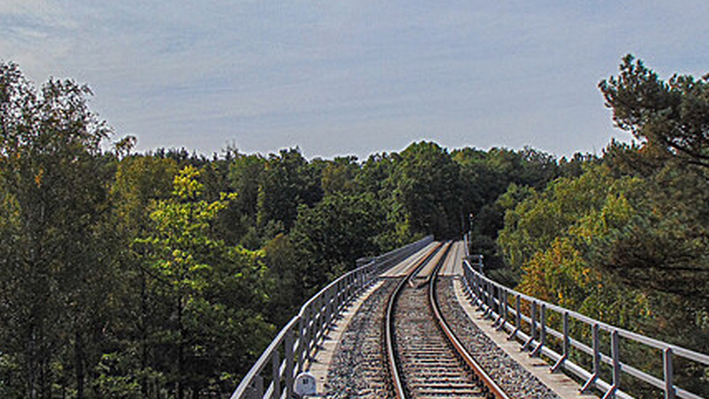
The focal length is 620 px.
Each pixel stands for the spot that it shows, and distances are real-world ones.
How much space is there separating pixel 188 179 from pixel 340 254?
126 ft

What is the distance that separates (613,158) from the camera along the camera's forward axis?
17.3m

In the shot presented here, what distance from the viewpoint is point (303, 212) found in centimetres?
6839

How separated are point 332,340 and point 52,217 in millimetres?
10370

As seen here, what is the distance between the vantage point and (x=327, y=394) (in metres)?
9.48

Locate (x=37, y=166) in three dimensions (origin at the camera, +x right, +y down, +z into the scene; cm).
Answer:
(-991, -103, 1908)

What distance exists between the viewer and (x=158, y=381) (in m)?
24.1

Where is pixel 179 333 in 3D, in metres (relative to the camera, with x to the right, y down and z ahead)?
(-7.30, 5.61, 25.45)

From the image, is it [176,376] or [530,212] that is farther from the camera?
[530,212]

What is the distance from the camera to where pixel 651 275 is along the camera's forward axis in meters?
16.3

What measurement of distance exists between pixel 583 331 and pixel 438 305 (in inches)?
643

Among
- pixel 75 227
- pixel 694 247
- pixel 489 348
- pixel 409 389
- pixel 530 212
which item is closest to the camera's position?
pixel 409 389

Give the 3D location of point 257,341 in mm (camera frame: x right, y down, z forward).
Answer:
(-4444, 6524, 27947)

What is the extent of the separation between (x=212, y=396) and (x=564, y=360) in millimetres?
26809

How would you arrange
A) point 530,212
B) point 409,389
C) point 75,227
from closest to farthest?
point 409,389
point 75,227
point 530,212

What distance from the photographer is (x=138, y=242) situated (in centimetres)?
2495

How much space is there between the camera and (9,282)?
18.4 metres

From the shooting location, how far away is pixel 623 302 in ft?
108

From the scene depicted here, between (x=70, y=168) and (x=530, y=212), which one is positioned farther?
(x=530, y=212)

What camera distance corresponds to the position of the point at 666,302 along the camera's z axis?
57.8 ft

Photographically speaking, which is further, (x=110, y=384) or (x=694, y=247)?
(x=110, y=384)

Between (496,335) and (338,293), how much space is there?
6.46 m

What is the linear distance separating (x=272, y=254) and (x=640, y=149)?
4903 cm
